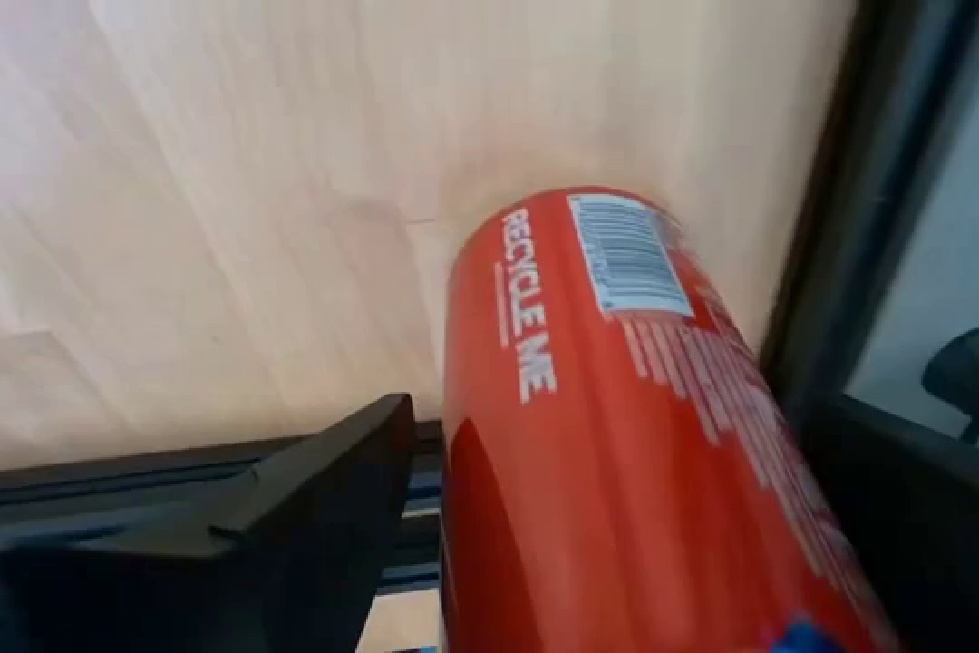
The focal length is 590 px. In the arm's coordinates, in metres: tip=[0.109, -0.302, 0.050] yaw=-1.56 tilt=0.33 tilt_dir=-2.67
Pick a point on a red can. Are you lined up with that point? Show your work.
Red can: pixel (642, 534)
Going straight down, the gripper lands at: (552, 249)
Gap right in the picture ~ -0.004 m
Gap up in the picture ~ 0.016 m (as if seen from straight overhead; perspective puts the point's pixel below the landing spot)
Picture right, in the arm's axes = (cos(yaw), sin(yaw)) = (cos(-1.56), sin(-1.56)) = (0.011, -1.000)
Picture up, in the arm's axes = (-sin(yaw), cos(yaw)) = (1.000, 0.011)
Move = gap right * picture right + gap up * picture up = -0.004 * (0.011, -1.000) + 0.016 * (1.000, 0.011) = (0.016, 0.004) m
New position = tip + move = (0.109, -0.302) + (0.016, 0.004) = (0.125, -0.298) m
Distance to move = sqrt(0.016**2 + 0.004**2) = 0.016 m
Lined up (within 0.02 m)? 0.016 < 0.02, so yes
